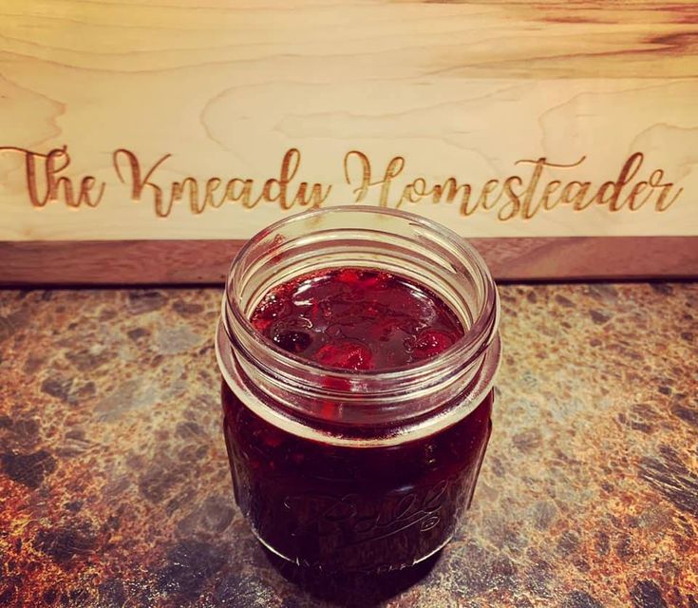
**Please report the distance between the lens and the jar mouth. No need to be exact. Don't use digits.**
Thirty-two centimetres

**Exceeds 5 centimetres in width: the glass mason jar near column 349, row 420? Yes or no?**
Yes

**How far back from the lens is the red jam? No need to be exact. Don't use digits.**
Thirty-four centimetres

